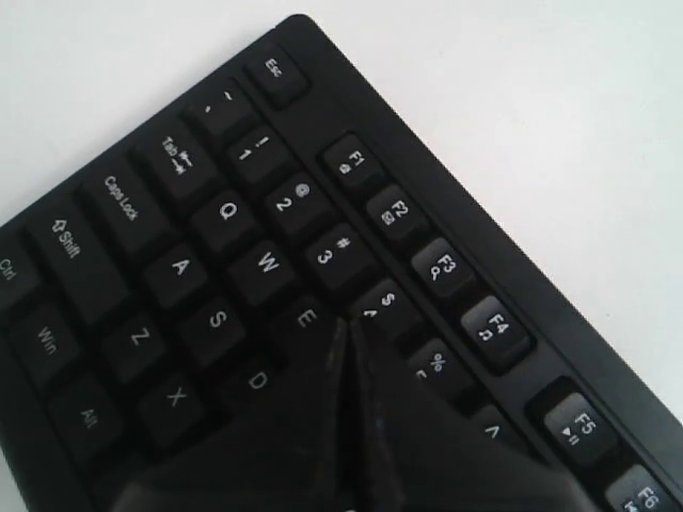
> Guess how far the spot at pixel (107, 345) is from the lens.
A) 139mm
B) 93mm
A
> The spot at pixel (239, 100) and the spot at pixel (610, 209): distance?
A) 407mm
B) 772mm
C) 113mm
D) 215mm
C
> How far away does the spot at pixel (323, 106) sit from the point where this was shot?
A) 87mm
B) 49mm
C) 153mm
C
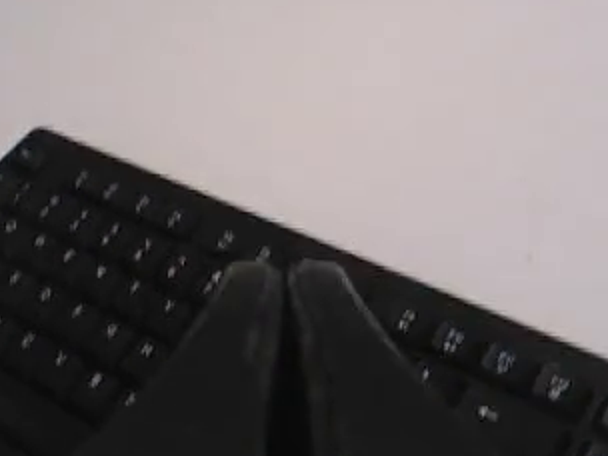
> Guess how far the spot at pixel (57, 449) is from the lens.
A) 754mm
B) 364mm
B
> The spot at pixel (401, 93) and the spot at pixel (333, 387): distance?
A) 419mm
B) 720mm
A
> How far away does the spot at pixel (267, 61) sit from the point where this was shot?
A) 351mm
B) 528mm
B
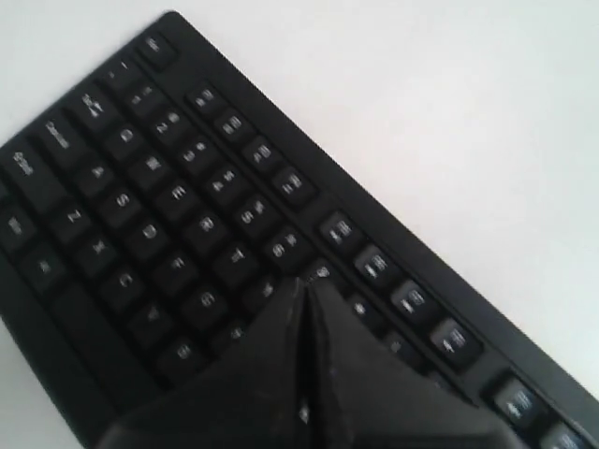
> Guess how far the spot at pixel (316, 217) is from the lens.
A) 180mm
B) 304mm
A
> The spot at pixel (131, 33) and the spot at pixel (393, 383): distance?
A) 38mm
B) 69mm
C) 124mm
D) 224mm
D
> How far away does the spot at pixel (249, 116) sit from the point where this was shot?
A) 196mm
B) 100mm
A
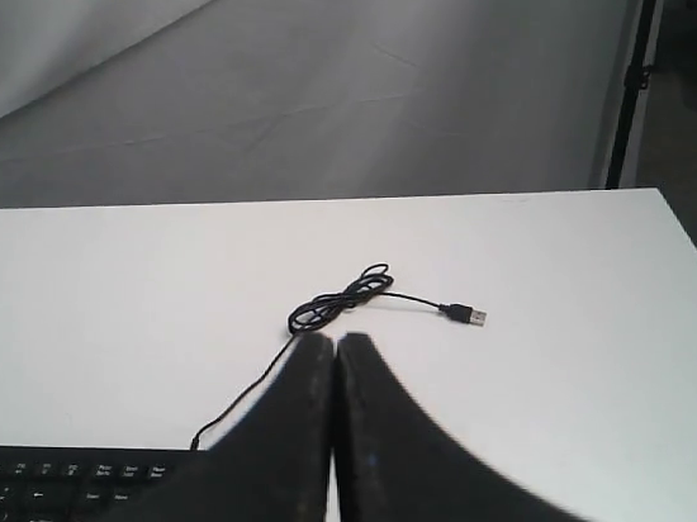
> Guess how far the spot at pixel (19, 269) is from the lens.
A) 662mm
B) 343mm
A
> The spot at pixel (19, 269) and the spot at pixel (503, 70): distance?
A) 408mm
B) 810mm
B
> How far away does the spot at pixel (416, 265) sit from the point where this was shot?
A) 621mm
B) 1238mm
A
